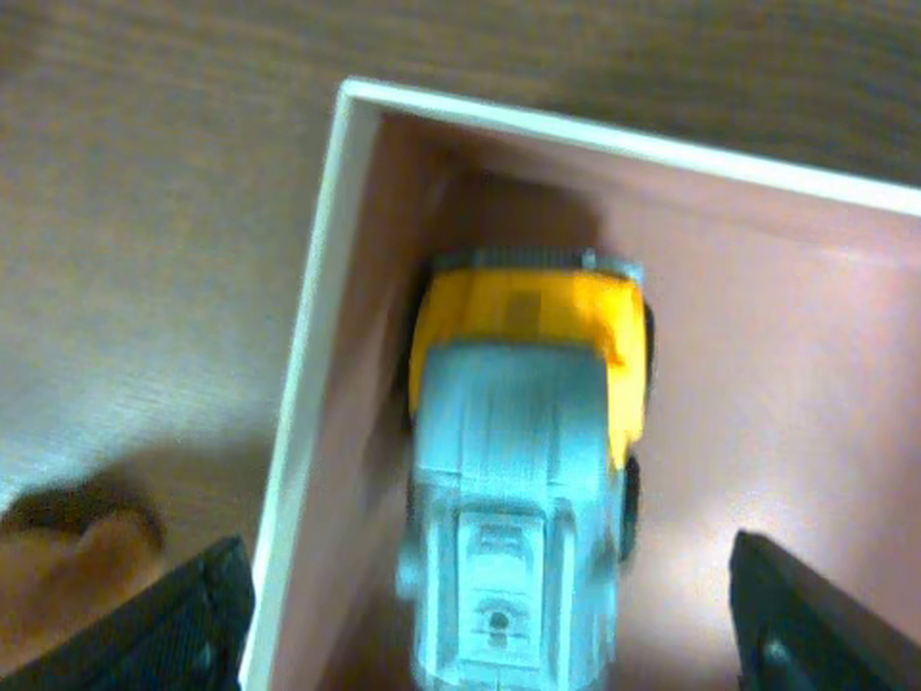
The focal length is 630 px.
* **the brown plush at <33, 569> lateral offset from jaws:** Left: 14.1 centimeters.
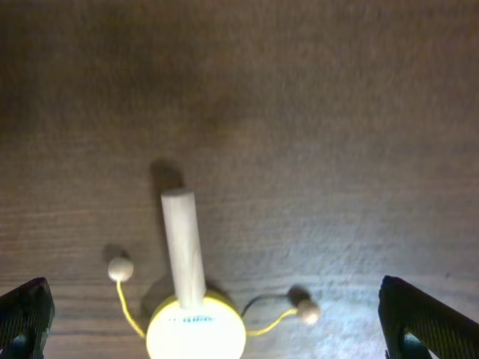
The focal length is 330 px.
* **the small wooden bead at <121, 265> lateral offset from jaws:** Left: 4.4 centimeters.
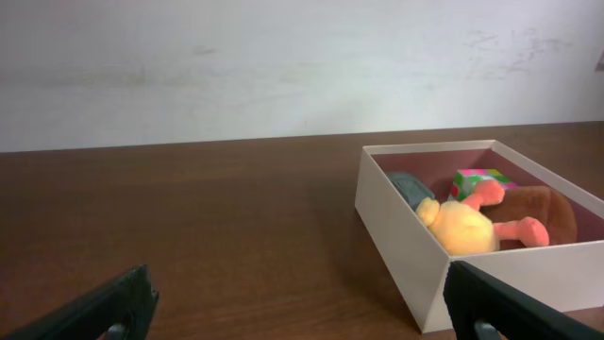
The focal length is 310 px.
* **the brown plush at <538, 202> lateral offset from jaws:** Right: 23.3 centimeters.
